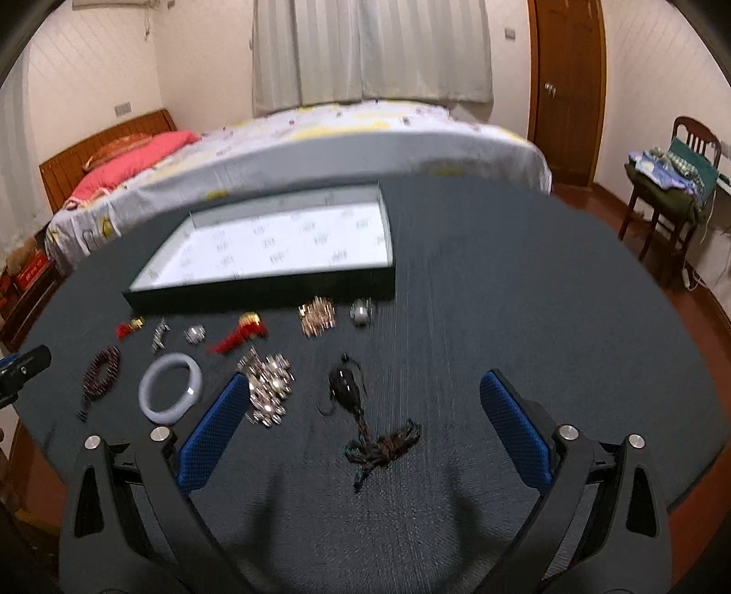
Estimate how far from the lens the tray near [256, 292] is.

around 25.4 cm

Depth reading at the spot at pixel [282, 198]?

around 40.2 cm

I want to know how far the spot at pixel [264, 269] is from the camera.

around 30.5 cm

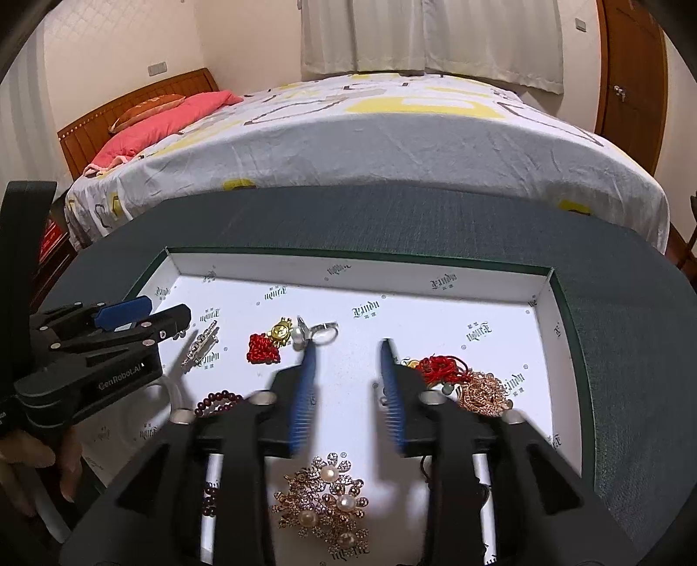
Estimate how far from the lens the gold pearl cluster brooch near [325, 505] is.

around 9.4 cm

Depth reading at the rose-gold brooch near [486, 390]?

around 12.7 cm

I want to know how far the rhinestone bar clip near [201, 344] is from the camera.

around 17.4 cm

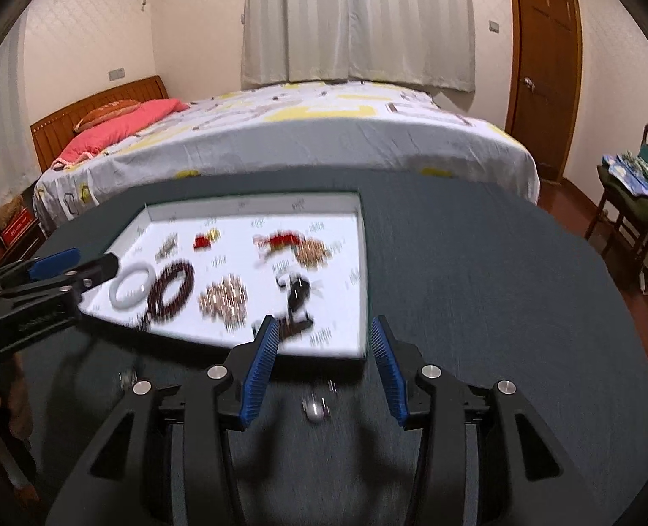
Estimate how far from the lens the round table near [494, 281] is.

around 23.0 cm

Depth reading at the spot at pixel [252, 274]?

around 25.2 cm

I want to know how far the spot at pixel [426, 409] is from the camera.

around 6.3 cm

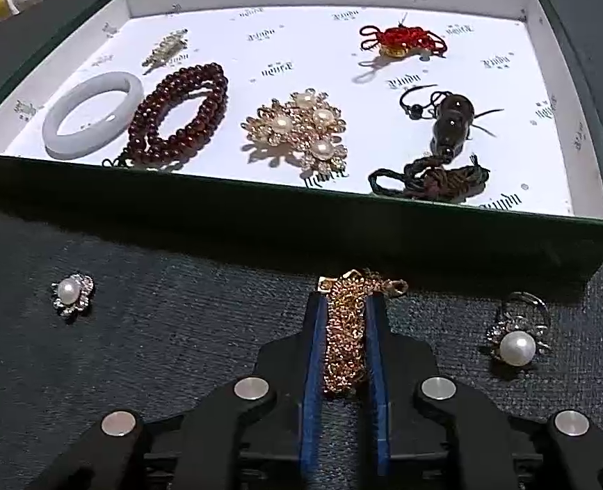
Estimate how far from the lens the spot at pixel [574, 402] is.

around 10.9 cm

Depth reading at the spot at pixel [585, 278]?

around 12.6 cm

I want to know how far the spot at pixel [413, 21] is from the camera.

around 24.4 cm

